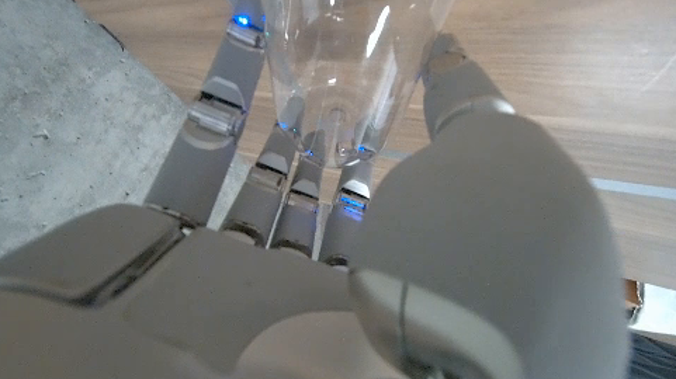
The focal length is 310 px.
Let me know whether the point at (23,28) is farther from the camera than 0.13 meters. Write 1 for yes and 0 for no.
1
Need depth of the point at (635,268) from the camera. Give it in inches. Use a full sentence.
The camera is separated from the point at (635,268) by 15.9 inches.
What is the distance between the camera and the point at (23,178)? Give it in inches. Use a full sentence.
The point at (23,178) is at a depth of 13.1 inches.
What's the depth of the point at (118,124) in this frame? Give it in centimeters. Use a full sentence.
The camera sees the point at (118,124) at a depth of 39.8 centimeters.
